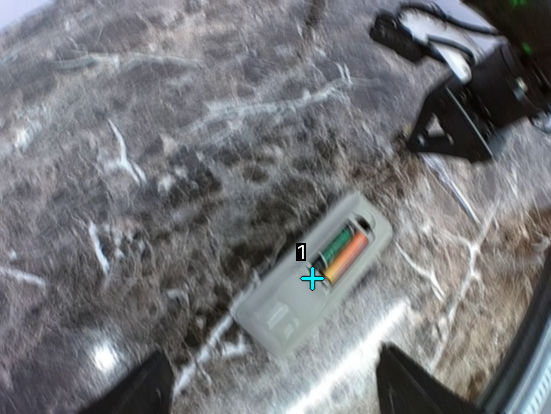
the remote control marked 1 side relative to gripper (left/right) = right
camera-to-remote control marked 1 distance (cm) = 18.6
